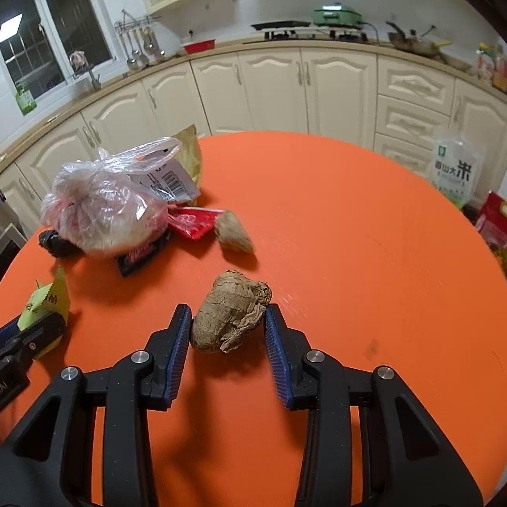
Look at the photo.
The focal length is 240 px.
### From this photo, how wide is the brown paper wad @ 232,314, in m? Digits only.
0.028

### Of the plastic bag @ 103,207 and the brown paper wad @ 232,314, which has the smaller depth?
brown paper wad

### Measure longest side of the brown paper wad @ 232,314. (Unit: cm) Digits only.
4.0

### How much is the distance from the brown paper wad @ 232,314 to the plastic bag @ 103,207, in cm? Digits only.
11.5

